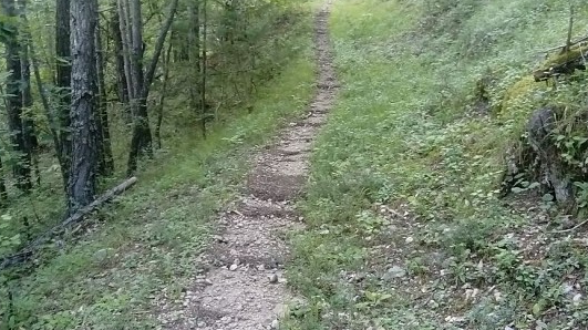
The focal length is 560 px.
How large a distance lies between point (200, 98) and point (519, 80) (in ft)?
28.3

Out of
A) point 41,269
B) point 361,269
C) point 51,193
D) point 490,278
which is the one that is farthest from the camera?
point 51,193

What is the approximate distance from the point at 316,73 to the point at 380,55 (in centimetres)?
201

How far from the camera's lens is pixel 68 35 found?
38.3 ft

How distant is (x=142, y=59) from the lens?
41.3 ft

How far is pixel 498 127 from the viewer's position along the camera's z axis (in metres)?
7.44

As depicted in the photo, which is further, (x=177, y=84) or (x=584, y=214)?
(x=177, y=84)

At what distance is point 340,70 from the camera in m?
17.0

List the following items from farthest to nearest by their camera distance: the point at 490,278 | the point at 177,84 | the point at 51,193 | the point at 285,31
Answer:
the point at 285,31
the point at 177,84
the point at 51,193
the point at 490,278

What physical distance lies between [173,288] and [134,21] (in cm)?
783

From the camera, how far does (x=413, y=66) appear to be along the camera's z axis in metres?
14.1

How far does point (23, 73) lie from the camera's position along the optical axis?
12.4 meters

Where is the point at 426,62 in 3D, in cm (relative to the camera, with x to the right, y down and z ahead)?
(332, -256, 1395)

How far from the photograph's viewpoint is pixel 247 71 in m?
16.2

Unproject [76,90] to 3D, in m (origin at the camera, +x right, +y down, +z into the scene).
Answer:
(-3.57, -1.23, 9.30)

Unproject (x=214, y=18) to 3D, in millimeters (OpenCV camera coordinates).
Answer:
(-2075, -3823, 14558)

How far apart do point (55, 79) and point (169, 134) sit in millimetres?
3450

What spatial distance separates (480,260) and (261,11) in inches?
516

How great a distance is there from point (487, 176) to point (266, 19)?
39.1 ft

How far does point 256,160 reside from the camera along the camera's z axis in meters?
10.4

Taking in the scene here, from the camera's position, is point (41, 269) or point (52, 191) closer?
point (41, 269)

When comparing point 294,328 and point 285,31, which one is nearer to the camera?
point 294,328

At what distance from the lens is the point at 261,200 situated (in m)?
8.50
